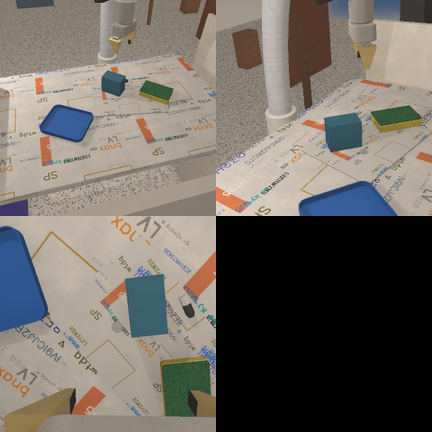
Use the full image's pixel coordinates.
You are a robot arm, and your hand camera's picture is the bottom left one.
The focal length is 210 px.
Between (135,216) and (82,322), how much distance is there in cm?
18.7

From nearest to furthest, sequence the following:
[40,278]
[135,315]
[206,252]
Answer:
[135,315] < [206,252] < [40,278]

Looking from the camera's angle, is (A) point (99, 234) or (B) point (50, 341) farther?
(B) point (50, 341)

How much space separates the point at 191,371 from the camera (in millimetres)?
326

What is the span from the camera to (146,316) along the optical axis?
0.897 ft

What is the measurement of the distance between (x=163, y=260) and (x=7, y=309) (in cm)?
27.2

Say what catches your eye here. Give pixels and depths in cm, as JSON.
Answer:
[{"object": "sponge", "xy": [182, 381], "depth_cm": 33.0}, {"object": "block", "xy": [147, 305], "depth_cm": 27.1}, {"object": "coin", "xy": [116, 326], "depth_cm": 34.7}, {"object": "plug", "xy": [187, 306], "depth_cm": 32.0}]

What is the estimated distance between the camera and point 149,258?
0.325 metres

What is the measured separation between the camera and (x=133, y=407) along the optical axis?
14.73 inches

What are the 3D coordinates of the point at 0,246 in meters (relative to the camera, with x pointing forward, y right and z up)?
(0.340, -0.173, 0.125)

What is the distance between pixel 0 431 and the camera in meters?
0.637

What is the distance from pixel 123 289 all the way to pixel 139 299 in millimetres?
73

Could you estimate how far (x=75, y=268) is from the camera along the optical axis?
340 mm

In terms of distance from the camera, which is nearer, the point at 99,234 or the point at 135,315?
the point at 135,315

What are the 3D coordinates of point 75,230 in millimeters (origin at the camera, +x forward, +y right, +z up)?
(329, -52, 148)

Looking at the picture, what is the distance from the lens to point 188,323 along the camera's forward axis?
1.111 feet

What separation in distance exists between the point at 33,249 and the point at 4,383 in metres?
0.245

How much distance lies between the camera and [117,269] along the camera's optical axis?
0.332 m
